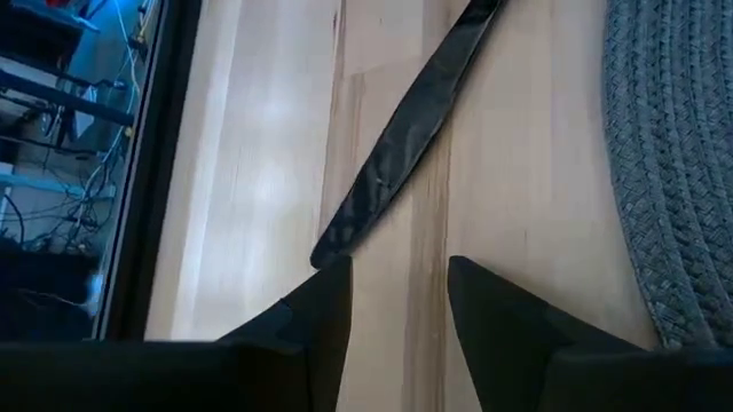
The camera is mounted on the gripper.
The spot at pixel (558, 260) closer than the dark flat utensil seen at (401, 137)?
yes
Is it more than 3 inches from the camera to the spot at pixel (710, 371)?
no
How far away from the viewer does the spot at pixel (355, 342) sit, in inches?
4.7 inches
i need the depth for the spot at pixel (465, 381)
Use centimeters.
9.7 centimeters
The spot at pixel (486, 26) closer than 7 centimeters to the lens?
no
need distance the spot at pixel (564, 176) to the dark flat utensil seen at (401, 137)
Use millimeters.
51 millimeters
